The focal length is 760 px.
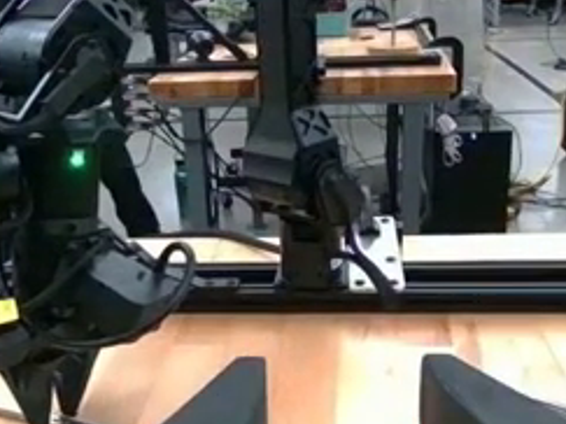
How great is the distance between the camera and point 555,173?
3.616 m

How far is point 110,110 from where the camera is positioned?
0.492 m

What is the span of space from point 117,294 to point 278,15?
0.847 ft

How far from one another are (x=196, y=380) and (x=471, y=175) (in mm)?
2004

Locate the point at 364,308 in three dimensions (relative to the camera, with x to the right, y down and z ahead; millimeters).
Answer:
(75, 89, 691)

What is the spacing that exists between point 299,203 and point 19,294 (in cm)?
25.7

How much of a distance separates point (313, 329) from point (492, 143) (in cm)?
192.9

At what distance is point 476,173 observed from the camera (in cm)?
246.1

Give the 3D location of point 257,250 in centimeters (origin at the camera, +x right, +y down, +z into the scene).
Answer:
(-2.8, 4.3, 82.7)

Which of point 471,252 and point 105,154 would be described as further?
point 471,252

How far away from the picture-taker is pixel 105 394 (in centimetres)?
57.5

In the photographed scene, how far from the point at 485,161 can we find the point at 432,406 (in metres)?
2.443

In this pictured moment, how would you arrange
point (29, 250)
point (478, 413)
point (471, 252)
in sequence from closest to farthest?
1. point (478, 413)
2. point (29, 250)
3. point (471, 252)

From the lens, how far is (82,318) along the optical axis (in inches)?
18.95

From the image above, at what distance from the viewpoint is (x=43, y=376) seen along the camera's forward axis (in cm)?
49.3

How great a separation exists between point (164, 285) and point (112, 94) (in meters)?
0.129

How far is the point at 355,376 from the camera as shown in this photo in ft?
1.922

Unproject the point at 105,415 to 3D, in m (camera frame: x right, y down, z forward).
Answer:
(-0.131, 0.151, 0.547)

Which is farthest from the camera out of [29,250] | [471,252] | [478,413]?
[471,252]

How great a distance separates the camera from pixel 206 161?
85.85 inches

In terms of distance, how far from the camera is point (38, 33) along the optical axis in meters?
0.467
